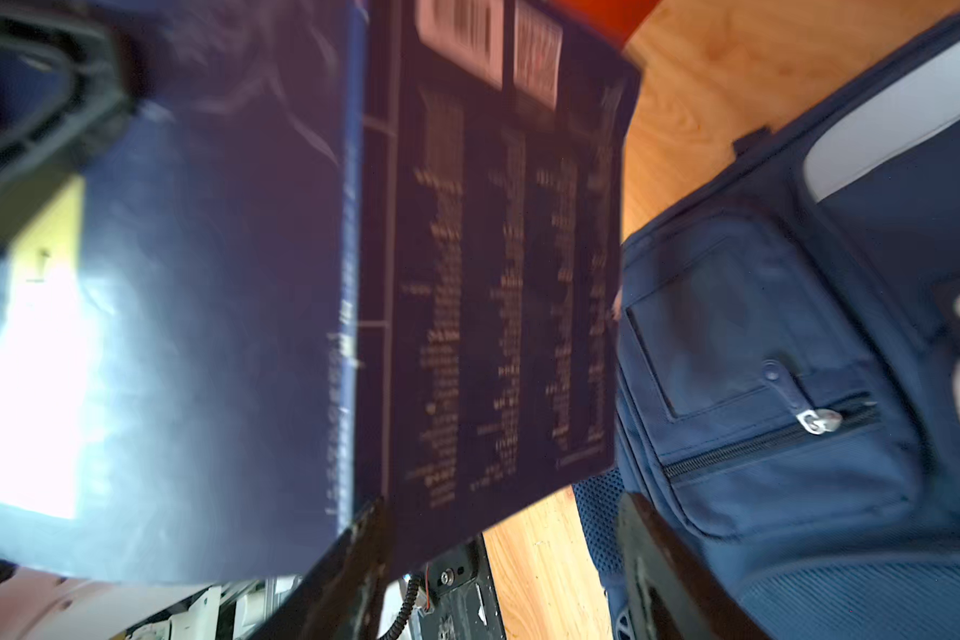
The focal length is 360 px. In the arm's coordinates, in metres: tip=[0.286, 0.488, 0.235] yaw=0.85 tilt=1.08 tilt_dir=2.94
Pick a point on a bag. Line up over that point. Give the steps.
Bag: at (787, 384)
Where the gripper would land: (708, 487)
Error right in the image ≈ 0.051 m
Error up in the image ≈ 0.048 m
Image right, in the arm's axes = (cos(yaw), sin(yaw)) = (cos(0.85), sin(0.85)) = (0.660, 0.751)
Image up, in the arm's axes = (-sin(yaw), cos(yaw)) = (-0.751, 0.660)
Move = error right · image right + error up · image up = 0.051 · (0.660, 0.751) + 0.048 · (-0.751, 0.660) = (-0.002, 0.070) m
Goal = tip + move = (0.286, 0.488) + (-0.002, 0.070) = (0.284, 0.558) m
Distance to move = √((-0.002)² + 0.070²) = 0.070 m
Lined up already (within 0.02 m)? 0.070 ≥ 0.02, so no
